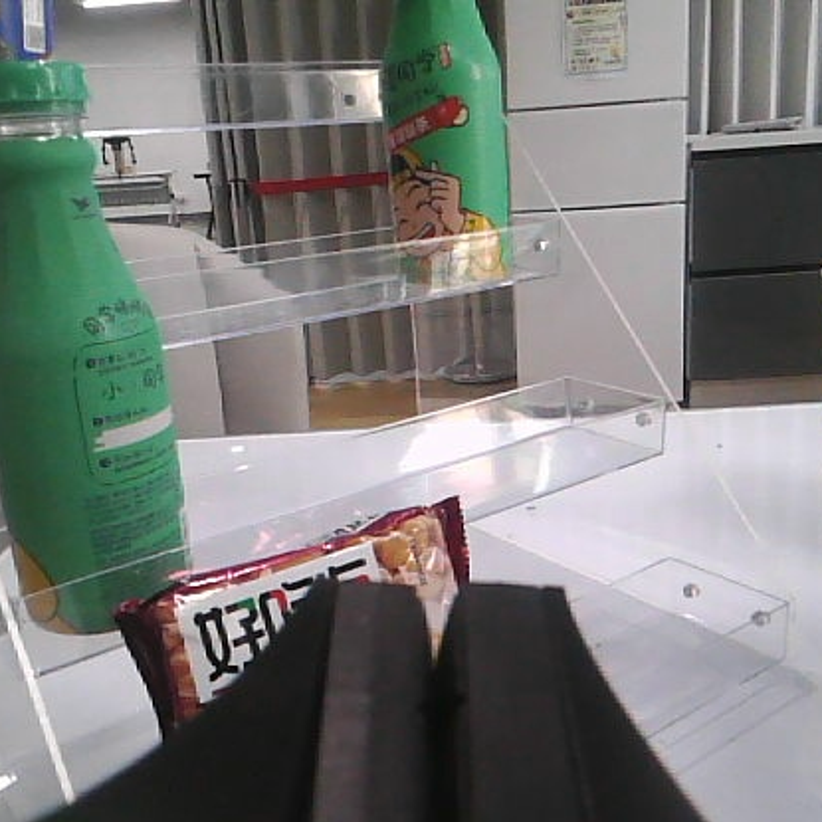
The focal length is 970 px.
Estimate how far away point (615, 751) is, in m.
0.082
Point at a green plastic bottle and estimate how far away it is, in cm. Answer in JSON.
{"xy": [70, 361], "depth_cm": 33.9}
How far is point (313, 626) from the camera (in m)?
0.102
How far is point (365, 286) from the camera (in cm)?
48.8
